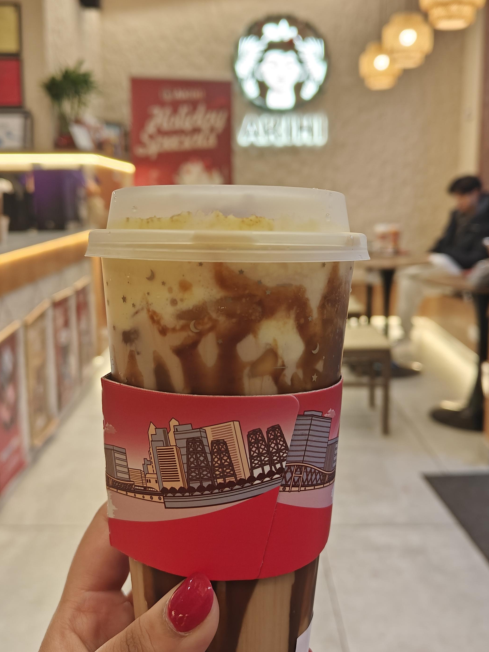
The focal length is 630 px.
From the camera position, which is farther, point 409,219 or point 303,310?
point 409,219

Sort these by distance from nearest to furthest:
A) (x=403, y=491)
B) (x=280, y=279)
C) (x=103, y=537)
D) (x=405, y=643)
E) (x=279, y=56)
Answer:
(x=280, y=279) → (x=103, y=537) → (x=405, y=643) → (x=403, y=491) → (x=279, y=56)

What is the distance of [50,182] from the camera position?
4.17 m

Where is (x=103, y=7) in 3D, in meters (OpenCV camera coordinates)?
(-1.63, -3.70, 7.12)

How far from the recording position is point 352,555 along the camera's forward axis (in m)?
2.47

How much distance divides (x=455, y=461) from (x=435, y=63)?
5452 millimetres

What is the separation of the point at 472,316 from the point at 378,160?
3019 mm

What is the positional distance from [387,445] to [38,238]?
7.50 ft

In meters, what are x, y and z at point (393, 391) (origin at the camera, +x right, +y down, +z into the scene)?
(1.12, 0.49, 4.72)

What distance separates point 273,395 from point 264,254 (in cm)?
12

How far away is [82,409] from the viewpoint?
381 centimetres

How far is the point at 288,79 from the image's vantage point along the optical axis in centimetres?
708

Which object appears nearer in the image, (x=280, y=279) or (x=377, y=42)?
(x=280, y=279)

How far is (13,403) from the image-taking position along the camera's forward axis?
2857 mm

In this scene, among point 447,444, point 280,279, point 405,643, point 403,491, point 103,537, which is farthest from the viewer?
point 447,444

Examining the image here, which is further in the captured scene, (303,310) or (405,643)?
(405,643)

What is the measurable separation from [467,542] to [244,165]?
18.3ft

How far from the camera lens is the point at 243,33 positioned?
7152 millimetres

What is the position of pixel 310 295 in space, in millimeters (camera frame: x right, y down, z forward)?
(61, -28, 577)

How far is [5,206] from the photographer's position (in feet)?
13.4

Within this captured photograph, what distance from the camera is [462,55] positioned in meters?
7.17

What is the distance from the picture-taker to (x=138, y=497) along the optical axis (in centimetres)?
59

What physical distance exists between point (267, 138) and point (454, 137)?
2.23 meters
